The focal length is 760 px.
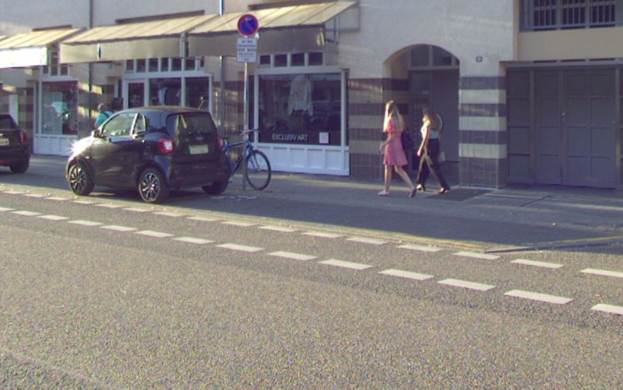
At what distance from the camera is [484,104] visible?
1379cm

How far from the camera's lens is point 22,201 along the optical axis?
505 inches

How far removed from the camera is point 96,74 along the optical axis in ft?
67.9

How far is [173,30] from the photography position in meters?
17.3

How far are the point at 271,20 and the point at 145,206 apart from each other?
5408 millimetres

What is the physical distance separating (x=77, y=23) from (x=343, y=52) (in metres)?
9.35

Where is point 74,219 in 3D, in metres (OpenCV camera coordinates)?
(-3.28, 0.32, 10.61)

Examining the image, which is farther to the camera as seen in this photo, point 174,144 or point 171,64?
point 171,64

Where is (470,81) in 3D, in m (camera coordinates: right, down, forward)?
(2.95, -2.05, 13.94)

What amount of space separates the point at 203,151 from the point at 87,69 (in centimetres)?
952

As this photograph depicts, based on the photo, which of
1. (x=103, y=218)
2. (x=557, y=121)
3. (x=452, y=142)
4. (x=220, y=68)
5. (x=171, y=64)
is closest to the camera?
(x=103, y=218)

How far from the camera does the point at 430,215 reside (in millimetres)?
11234

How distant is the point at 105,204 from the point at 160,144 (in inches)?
54.1

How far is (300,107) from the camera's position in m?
16.9

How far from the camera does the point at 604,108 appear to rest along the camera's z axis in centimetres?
1391

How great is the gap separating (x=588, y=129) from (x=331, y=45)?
18.0 ft

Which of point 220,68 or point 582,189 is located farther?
point 220,68

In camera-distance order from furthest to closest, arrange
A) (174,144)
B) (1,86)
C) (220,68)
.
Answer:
(1,86), (220,68), (174,144)

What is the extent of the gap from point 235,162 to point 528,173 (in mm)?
5716

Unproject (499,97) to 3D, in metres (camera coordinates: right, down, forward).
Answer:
(3.40, -1.72, 13.67)

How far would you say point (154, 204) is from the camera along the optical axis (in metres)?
12.4

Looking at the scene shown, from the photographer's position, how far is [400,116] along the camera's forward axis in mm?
12985

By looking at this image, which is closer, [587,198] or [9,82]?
[587,198]
